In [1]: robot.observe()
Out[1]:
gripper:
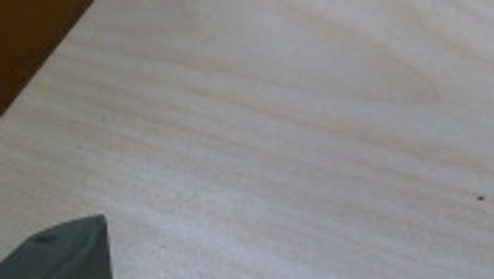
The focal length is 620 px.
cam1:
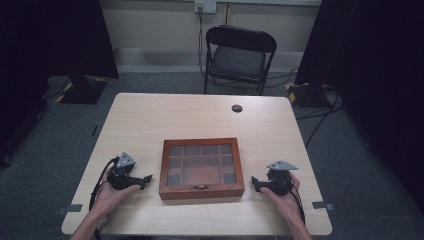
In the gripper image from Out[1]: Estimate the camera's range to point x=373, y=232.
Approx. 112 millimetres.
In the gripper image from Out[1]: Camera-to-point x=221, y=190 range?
Approx. 120 millimetres.
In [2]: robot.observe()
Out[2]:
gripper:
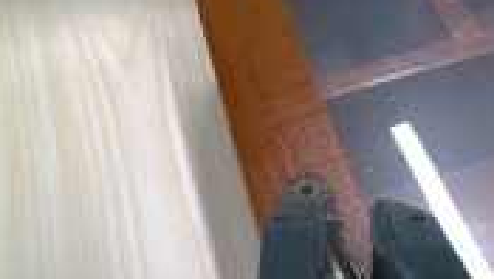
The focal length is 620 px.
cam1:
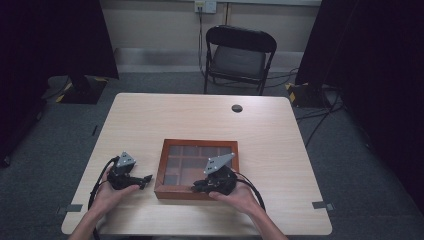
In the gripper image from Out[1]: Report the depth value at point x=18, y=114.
Approx. 133 millimetres.
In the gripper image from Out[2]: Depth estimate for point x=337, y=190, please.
Approx. 147 millimetres.
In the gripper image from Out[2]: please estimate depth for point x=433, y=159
Approx. 174 millimetres.
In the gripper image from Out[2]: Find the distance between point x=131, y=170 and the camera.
Approx. 219 millimetres.
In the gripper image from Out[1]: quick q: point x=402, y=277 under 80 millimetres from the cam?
No.
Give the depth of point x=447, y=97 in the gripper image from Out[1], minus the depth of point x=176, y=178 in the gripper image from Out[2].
-83 millimetres.
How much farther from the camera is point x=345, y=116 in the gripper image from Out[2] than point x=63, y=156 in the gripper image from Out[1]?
56 millimetres.
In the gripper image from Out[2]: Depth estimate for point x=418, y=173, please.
Approx. 172 millimetres.
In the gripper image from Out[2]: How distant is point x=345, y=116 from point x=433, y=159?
Approx. 28 millimetres.
